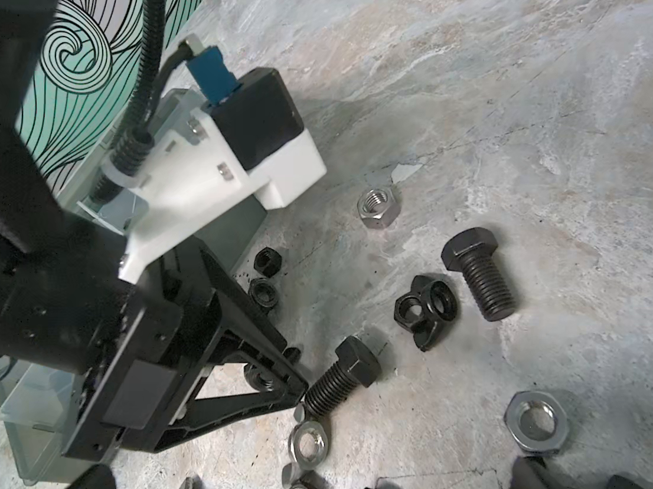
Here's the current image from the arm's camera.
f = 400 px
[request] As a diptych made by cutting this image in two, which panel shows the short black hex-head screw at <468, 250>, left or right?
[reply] Right
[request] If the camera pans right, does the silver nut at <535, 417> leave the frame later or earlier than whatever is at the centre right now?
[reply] Later
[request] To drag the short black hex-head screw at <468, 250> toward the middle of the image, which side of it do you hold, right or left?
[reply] Left
